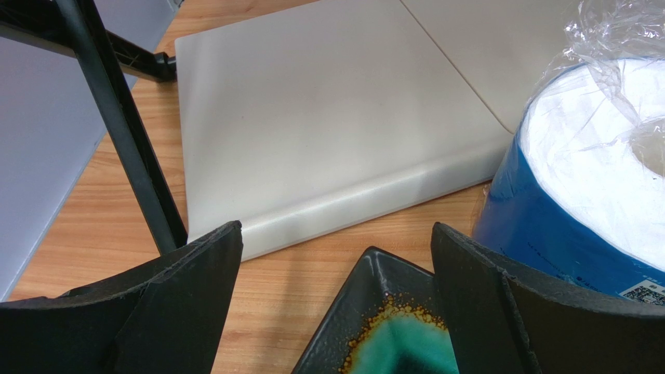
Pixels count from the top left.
* **the dish seen at (x=395, y=335) depth:** 18.4 centimeters
* **the spot at pixel (x=137, y=148) distance to camera:** 19.9 centimeters
* **the spot at pixel (x=512, y=78) compared to the spot at pixel (x=400, y=265), nearer:** the spot at pixel (x=400, y=265)
* **nearer item, the spot at pixel (x=537, y=163) vs the spot at pixel (x=487, y=255):** the spot at pixel (x=487, y=255)
* **depth order the spot at pixel (x=407, y=209) vs the spot at pixel (x=219, y=298) - farther:** the spot at pixel (x=407, y=209)
* **real distance the spot at pixel (x=137, y=148) to the dish seen at (x=395, y=335):** 18.4 centimeters
* **direct distance the spot at pixel (x=487, y=255)–the spot at pixel (x=407, y=209):** 13.8 centimeters
